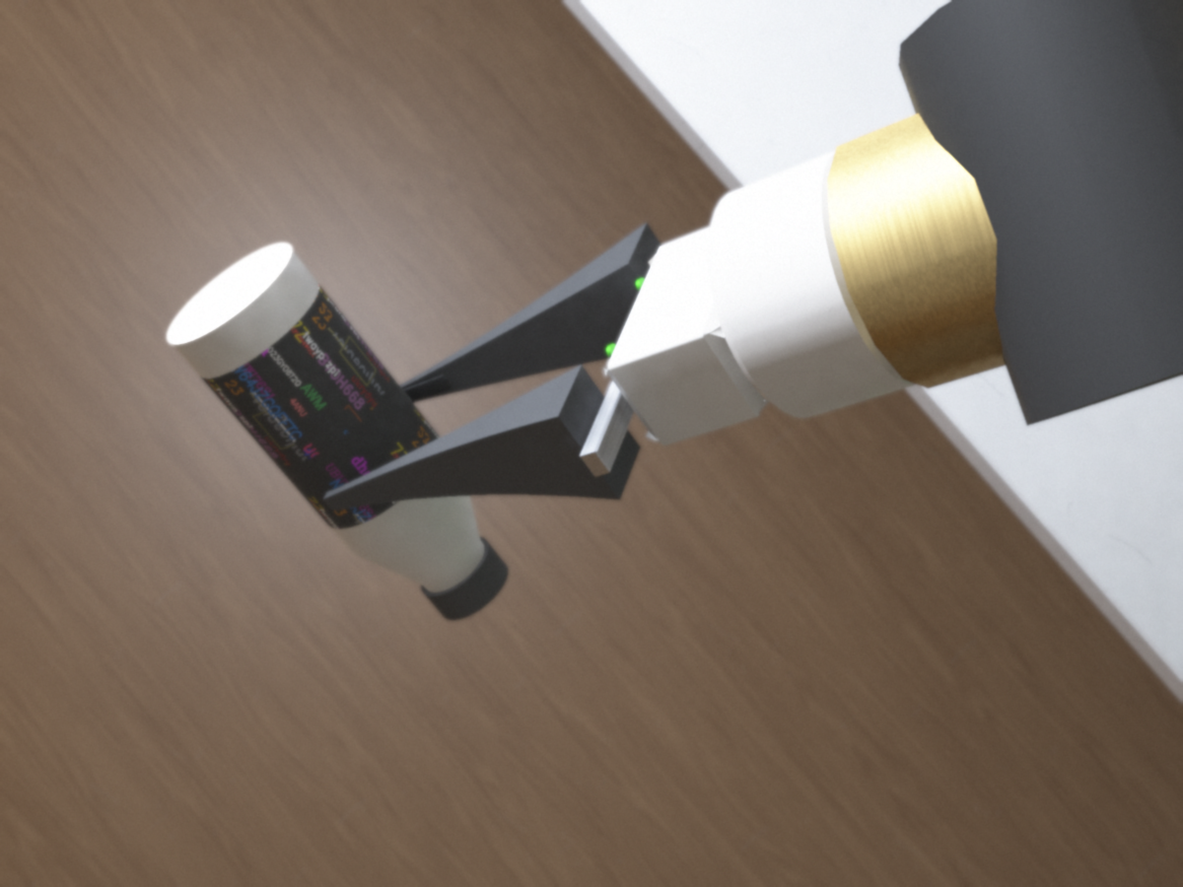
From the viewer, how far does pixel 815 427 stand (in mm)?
1493

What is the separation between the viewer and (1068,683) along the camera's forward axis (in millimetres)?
1477

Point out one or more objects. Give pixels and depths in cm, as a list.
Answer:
- bottle [332, 422]: 52.6 cm

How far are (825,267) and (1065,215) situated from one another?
0.221ft

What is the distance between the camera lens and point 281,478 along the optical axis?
1.470 metres

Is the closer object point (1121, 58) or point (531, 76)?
point (1121, 58)

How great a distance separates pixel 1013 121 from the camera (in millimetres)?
382

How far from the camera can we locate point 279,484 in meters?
1.469

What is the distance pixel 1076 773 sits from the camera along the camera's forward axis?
146.9 centimetres

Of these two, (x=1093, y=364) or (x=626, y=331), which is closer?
(x=1093, y=364)

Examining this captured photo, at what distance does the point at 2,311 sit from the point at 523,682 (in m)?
0.583

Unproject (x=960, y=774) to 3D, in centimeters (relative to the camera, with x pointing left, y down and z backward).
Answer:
(-33.5, 30.0, -146.5)

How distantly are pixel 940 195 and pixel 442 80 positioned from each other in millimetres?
1167

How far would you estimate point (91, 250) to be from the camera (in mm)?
1485

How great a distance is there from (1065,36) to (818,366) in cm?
10.8

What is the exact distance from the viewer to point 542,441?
466 mm

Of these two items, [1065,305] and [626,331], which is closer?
[1065,305]

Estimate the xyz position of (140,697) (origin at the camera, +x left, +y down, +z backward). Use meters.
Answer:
(0.403, 0.227, -1.445)
